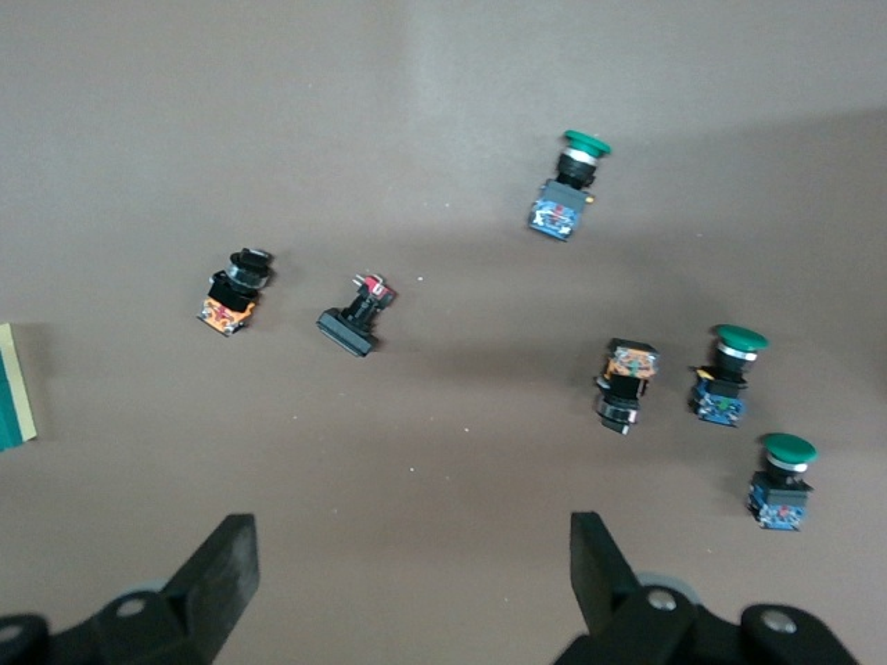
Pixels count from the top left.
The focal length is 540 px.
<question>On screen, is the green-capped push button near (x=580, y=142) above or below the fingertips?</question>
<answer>Above</answer>
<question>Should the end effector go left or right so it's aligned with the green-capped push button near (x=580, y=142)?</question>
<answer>Right</answer>
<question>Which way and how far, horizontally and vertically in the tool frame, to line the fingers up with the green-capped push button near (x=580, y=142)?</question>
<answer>Right: 112 mm, then up: 174 mm</answer>
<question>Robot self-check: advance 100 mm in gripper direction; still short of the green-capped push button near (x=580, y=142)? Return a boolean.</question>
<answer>True</answer>
